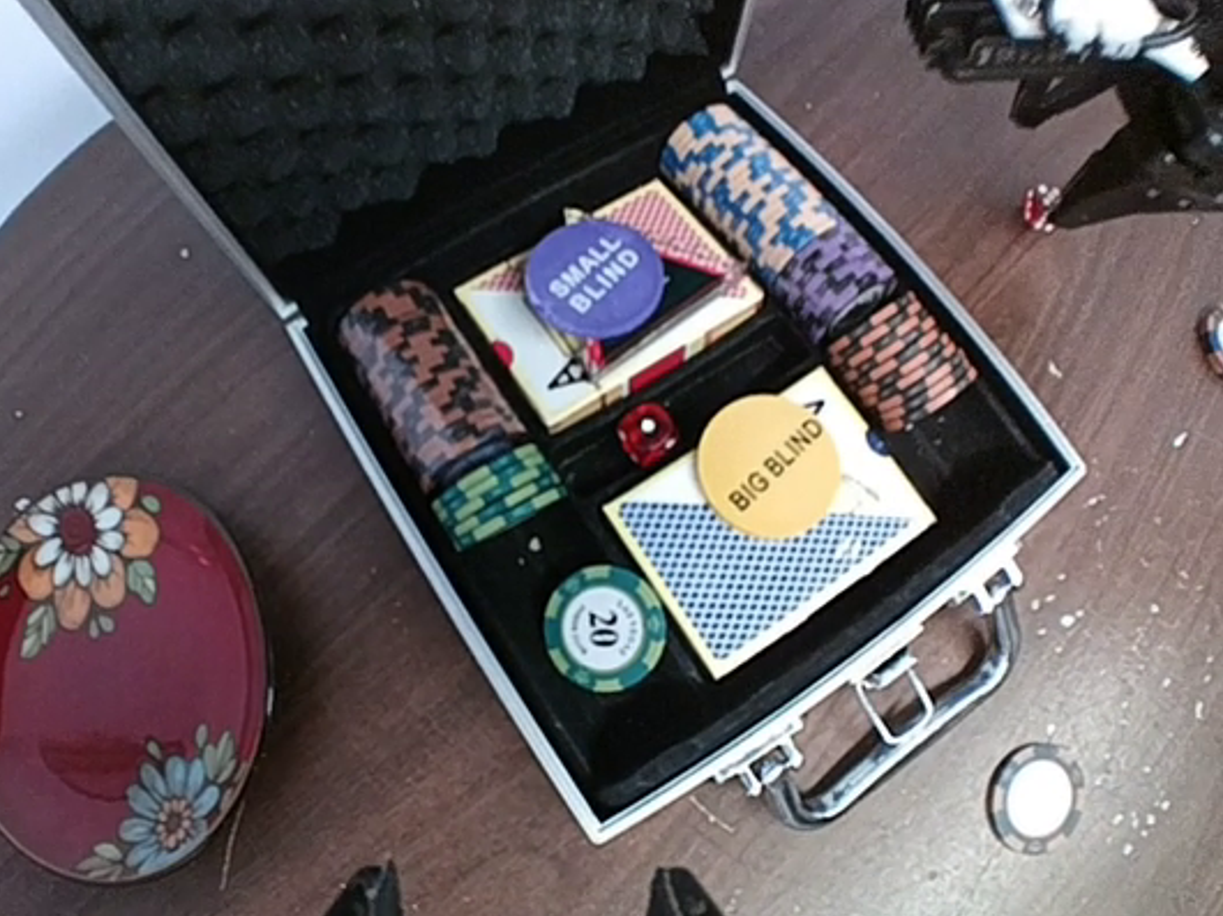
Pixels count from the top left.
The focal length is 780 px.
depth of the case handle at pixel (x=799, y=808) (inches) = 8
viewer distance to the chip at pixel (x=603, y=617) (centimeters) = 24
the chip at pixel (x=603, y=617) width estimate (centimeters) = 4
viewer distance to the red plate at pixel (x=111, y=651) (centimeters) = 27
